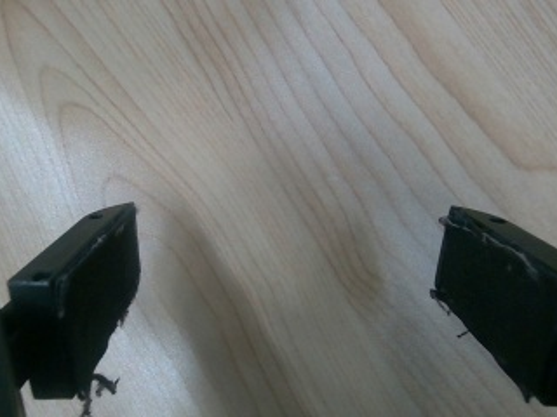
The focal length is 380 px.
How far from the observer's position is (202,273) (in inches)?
4.66

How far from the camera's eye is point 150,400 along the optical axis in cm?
11.2

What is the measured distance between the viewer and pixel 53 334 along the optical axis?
6.1 centimetres

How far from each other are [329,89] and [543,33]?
0.266 feet

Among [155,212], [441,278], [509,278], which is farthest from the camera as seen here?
[155,212]

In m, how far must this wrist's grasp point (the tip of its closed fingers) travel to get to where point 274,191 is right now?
0.017

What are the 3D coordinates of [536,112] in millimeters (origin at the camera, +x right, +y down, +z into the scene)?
(89, -34, 138)

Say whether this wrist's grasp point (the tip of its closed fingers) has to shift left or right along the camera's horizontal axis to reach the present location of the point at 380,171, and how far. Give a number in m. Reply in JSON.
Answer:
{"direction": "right", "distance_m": 0.033}

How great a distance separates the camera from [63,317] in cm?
6.1

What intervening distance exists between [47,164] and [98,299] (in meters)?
0.069

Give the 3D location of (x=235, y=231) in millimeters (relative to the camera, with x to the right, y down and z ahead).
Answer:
(-14, 8, 121)

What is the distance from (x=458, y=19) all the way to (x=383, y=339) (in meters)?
0.115

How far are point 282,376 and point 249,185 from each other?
61mm

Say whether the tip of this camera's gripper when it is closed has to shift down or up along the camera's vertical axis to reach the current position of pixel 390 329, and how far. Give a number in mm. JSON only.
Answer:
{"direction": "down", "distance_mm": 32}

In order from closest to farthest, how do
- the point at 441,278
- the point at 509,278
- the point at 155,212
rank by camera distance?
the point at 509,278
the point at 441,278
the point at 155,212

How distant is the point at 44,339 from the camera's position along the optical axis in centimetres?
6.1

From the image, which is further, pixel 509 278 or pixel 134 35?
pixel 134 35

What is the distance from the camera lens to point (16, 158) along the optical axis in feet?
0.384

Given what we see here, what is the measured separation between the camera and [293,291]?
4.75 inches

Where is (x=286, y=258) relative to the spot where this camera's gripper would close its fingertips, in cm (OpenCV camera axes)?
(0.2, 0.9, 0.9)

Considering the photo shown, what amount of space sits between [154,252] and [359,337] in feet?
0.230

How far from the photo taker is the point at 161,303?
116mm

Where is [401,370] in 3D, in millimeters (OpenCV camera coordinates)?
(38, 51, 121)

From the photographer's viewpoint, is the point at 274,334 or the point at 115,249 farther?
the point at 274,334

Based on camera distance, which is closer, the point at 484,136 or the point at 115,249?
the point at 115,249

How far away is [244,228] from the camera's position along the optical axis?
122 millimetres

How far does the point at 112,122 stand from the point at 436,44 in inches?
4.55
